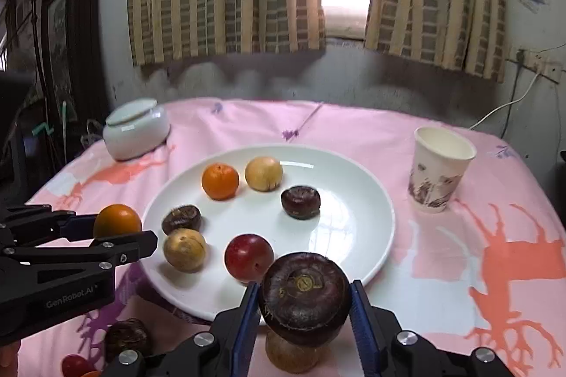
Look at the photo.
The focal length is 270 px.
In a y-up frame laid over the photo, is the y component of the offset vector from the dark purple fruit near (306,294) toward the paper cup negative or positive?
Positive.

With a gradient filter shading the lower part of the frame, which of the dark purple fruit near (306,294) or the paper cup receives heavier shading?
The dark purple fruit.

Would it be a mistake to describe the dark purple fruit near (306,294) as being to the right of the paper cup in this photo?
Yes.

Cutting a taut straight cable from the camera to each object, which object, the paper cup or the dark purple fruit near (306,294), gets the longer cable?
The paper cup.

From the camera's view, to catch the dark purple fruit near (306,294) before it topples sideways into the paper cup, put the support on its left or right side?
Right.

